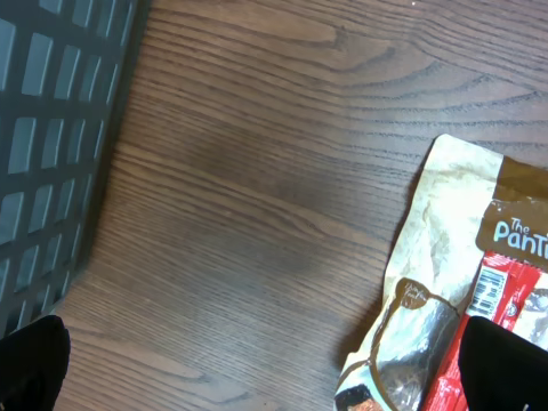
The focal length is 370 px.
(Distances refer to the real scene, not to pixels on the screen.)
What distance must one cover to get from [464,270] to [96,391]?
31.9 cm

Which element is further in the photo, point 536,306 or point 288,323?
point 288,323

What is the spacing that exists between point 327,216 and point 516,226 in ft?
0.387

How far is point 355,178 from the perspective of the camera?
0.866ft

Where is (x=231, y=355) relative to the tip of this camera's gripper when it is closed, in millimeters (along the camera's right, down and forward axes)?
(-30, 89, 205)

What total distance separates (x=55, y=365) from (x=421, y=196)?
227 millimetres

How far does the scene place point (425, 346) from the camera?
0.257 meters

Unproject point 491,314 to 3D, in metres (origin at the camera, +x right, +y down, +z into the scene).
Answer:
(0.133, 0.067, 0.231)

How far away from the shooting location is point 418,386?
0.833 ft

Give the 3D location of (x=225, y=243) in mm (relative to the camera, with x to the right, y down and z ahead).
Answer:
(-38, 29, 285)

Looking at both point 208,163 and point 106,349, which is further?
point 106,349

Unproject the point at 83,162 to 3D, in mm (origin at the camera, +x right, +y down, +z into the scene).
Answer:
(-118, -27, 224)

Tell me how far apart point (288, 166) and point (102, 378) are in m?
0.250

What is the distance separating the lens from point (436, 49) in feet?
0.799

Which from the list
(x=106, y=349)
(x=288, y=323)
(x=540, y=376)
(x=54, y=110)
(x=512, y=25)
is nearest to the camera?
(x=540, y=376)

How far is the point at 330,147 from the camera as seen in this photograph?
0.862 ft

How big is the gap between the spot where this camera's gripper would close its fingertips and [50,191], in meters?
0.158

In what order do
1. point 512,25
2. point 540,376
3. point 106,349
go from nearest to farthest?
point 540,376 < point 512,25 < point 106,349

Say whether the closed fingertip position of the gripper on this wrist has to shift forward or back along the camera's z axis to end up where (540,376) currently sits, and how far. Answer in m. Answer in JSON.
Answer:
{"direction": "back", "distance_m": 0.027}

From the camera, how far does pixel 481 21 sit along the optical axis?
23.8 centimetres

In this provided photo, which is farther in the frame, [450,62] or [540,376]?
[450,62]

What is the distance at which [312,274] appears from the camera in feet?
0.918

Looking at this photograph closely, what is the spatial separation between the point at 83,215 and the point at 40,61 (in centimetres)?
12.3

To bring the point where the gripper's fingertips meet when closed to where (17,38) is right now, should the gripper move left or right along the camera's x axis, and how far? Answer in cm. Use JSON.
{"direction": "left", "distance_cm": 9.1}

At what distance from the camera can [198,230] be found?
0.937 ft

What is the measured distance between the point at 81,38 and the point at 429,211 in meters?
0.225

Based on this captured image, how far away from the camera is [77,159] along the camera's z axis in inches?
8.38
